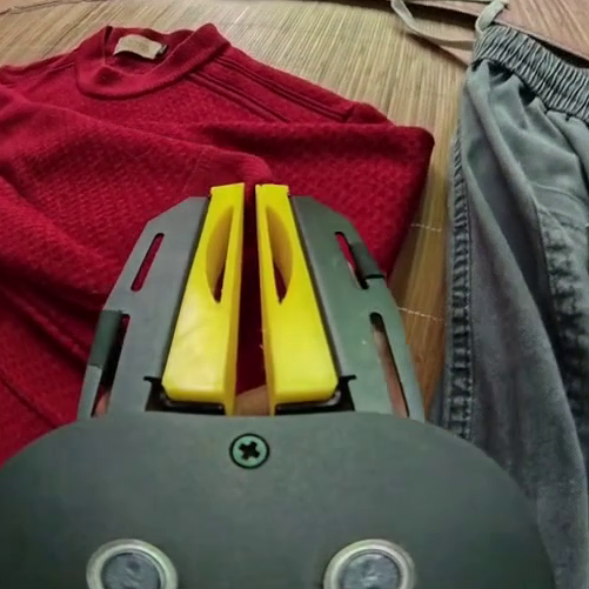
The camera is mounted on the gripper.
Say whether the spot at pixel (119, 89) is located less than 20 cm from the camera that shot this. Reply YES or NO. NO
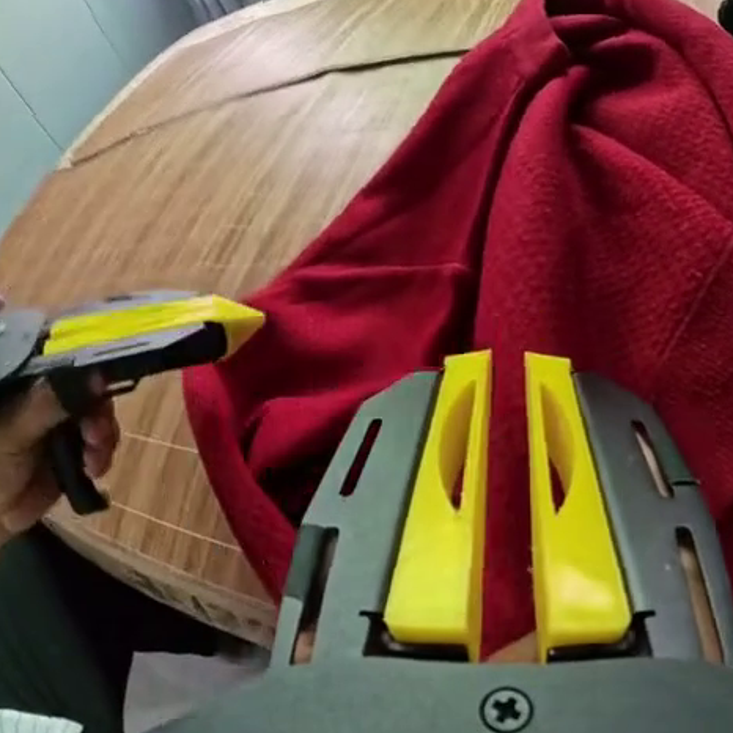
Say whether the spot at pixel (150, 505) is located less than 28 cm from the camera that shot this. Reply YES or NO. NO
